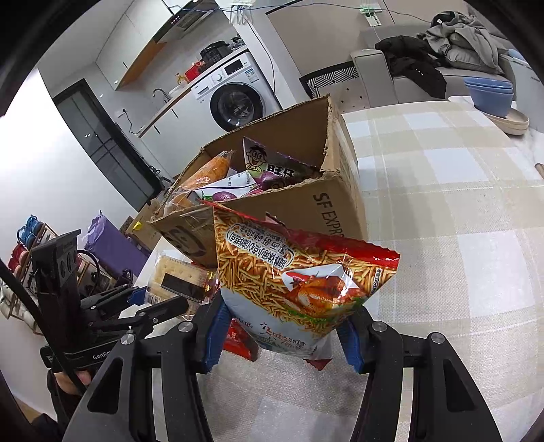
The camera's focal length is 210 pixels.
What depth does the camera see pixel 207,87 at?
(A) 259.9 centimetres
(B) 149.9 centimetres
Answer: B
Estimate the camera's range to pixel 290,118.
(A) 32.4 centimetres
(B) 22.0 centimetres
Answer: B
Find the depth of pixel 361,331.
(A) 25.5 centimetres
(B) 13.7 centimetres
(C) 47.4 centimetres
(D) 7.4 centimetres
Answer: D
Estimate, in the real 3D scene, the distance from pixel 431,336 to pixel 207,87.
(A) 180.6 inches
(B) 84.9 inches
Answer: B
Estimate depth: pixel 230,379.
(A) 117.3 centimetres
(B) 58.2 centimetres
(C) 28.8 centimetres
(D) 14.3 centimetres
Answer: D
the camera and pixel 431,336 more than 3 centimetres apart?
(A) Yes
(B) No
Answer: A
